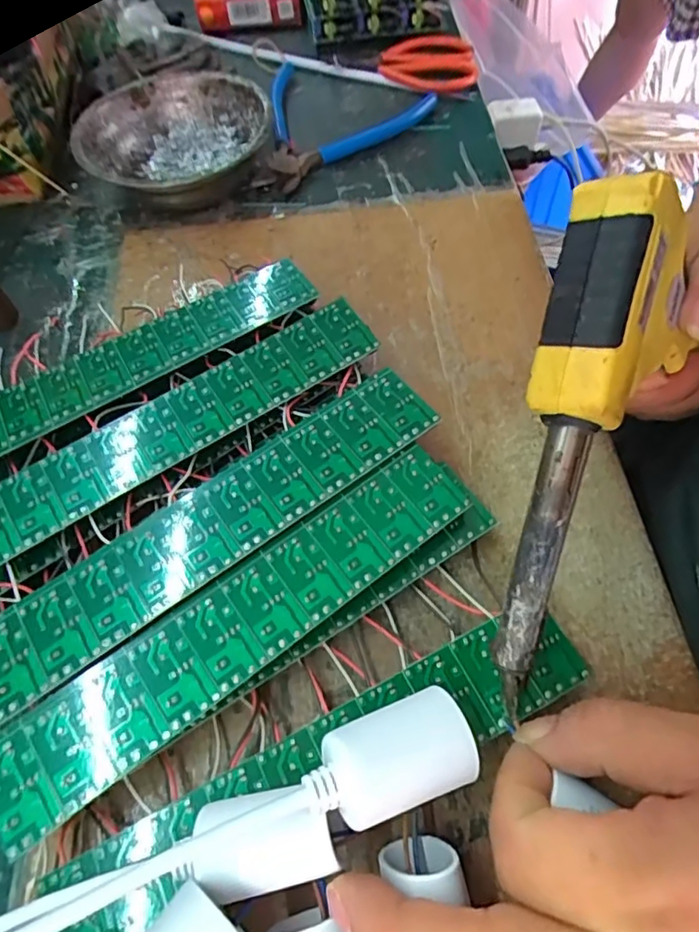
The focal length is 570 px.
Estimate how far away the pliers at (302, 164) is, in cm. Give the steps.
Opposite edges: (273, 78), (432, 112)
Physical size across the view ≈ 11.9 cm
Apparent size = sqrt((432 - 273)^2 + (112 - 78)^2) = 163 px
Distance = focal length * physical size / apparent size = 570 * 11.9 / 163 = 41.6 cm
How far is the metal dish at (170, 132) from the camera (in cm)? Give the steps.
Opposite edges: (69, 138), (268, 137)
Physical size across the view ≈ 13.4 cm
Apparent size = sqrt((268 - 69)^2 + (138 - 137)^2) = 199 px
Distance = focal length * physical size / apparent size = 570 * 13.4 / 199 = 38.4 cm
